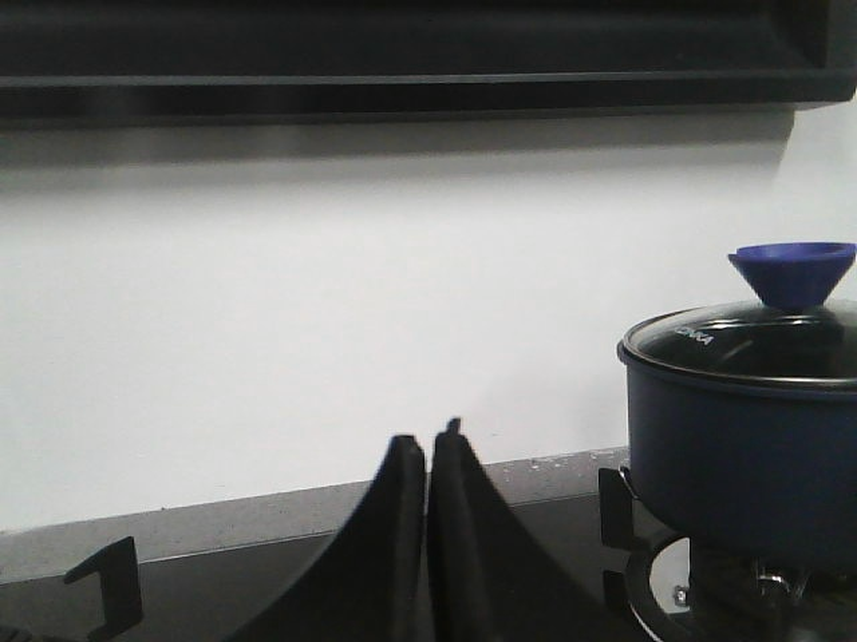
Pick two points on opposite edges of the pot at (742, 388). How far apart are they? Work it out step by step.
Physical size ≈ 14.5 cm
Edges: (737, 253), (737, 553)
Size in the image = 553 − 253 = 300 px
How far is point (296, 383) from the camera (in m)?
0.564
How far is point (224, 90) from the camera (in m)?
0.456
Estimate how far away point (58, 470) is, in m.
0.532
